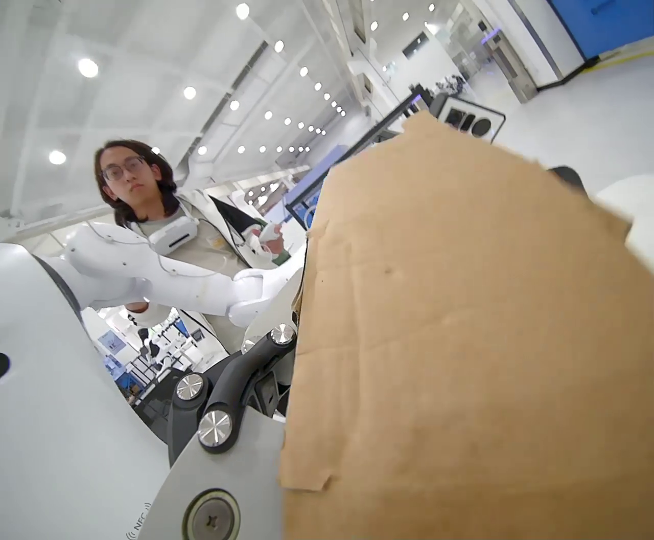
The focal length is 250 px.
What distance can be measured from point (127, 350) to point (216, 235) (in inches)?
149.66

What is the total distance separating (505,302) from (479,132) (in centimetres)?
23.9

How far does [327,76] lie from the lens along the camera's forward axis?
14.513 feet

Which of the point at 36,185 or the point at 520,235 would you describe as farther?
the point at 36,185

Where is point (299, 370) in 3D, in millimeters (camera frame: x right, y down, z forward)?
(-3, 27, 65)

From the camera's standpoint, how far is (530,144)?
7.468 feet

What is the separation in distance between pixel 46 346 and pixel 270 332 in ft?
1.05

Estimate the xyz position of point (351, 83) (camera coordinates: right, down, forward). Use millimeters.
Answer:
(754, -3448, 4464)

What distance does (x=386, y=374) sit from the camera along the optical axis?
2.23 inches

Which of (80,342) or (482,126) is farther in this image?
(80,342)

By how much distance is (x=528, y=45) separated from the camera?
103.50 inches

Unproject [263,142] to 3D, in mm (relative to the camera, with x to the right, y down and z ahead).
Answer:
(-939, -2387, 4691)

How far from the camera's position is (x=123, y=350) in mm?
3487

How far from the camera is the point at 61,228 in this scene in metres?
3.46

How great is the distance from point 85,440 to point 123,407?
0.187 feet

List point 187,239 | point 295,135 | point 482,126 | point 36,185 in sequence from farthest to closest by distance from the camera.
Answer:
point 295,135, point 36,185, point 187,239, point 482,126

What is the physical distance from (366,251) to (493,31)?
4.76 metres

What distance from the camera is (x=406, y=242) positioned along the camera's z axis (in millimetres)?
74

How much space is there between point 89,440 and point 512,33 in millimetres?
4798

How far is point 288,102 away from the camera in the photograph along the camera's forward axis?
440.6 cm

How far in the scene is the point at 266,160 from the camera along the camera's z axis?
4.80 meters

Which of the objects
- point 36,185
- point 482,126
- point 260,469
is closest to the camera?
point 260,469
